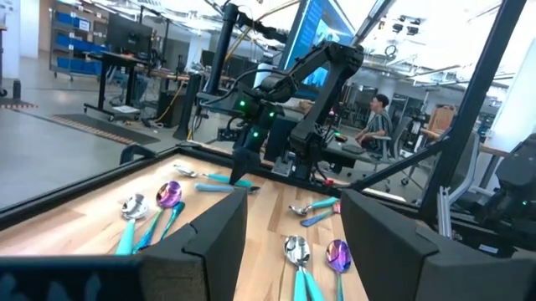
(1) An instruction says 'move ___ from the teal handle at (126, 246) to reach the silver spoon at (296, 250)' in the camera's view. Which word would make it wrong, right or left?
1: right 2: left
Solution: 2
(2) Does nudging the iridescent purple spoon at (337, 251) toward the left edge of the picture mean closing in on the teal handle at (126, 246) sideways?
1: no 2: yes
Solution: 2
(3) If the camera image were accidentally flipped horizontally twice, which side of the gripper would the iridescent purple spoon at (337, 251) be on, left or right?
1: right 2: left
Solution: 1
